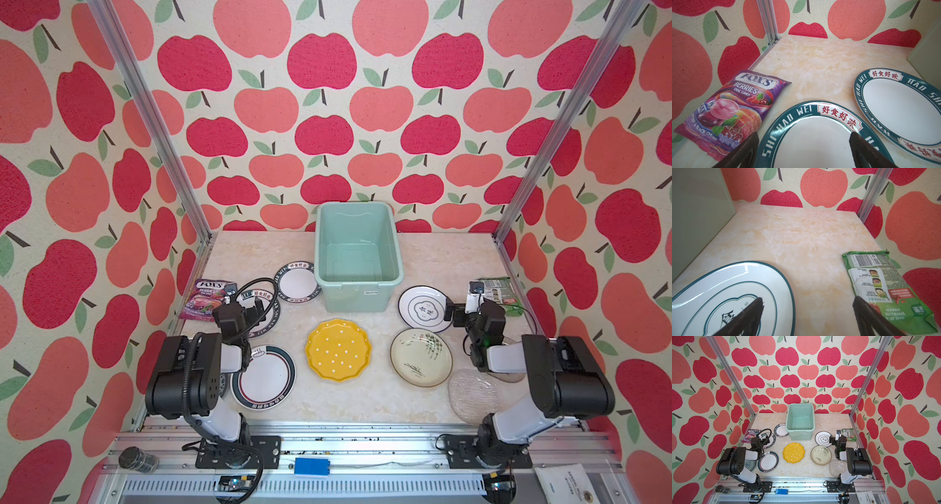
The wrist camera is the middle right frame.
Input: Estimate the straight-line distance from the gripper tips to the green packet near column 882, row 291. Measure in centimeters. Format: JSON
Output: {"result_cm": 16.8}
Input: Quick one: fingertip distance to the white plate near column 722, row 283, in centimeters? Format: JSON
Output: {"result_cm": 16.4}
